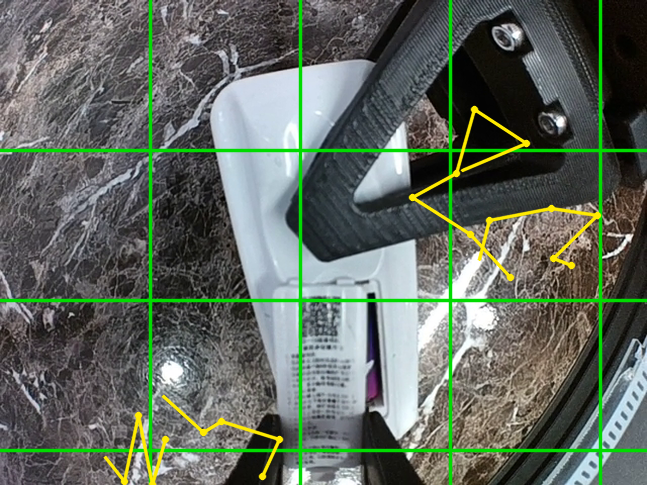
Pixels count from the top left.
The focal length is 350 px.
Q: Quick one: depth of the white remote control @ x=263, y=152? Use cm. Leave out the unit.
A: 7.8
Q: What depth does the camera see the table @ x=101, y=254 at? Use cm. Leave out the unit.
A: 19.7
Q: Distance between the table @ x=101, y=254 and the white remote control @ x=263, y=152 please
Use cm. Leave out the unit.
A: 17.6
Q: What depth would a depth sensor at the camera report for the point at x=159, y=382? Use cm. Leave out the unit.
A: 19.3
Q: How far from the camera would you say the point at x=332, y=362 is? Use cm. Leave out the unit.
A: 8.7
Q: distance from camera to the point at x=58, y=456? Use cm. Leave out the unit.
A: 18.2
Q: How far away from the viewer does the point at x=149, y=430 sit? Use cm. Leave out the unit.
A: 19.0
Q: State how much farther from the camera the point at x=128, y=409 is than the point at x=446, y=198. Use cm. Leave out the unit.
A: 11.8
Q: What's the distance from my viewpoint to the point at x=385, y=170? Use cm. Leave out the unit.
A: 7.9
